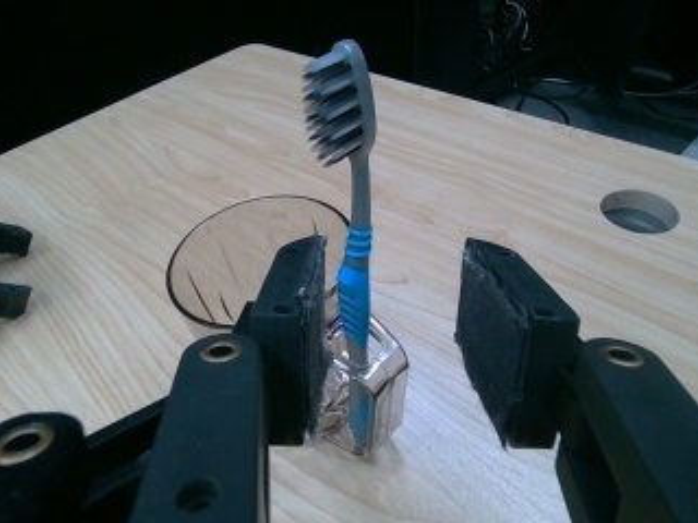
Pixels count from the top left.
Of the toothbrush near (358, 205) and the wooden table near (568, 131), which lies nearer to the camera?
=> The nearer one is the toothbrush.
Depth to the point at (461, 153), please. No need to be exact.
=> Looks like 41 centimetres.
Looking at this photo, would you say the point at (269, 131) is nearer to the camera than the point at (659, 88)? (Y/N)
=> Y
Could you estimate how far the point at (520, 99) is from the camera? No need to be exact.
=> Roughly 180 centimetres.
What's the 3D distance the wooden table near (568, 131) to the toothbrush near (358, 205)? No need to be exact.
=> Just about 34 centimetres.
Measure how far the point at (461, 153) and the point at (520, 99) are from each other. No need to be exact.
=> Around 159 centimetres, point to point.
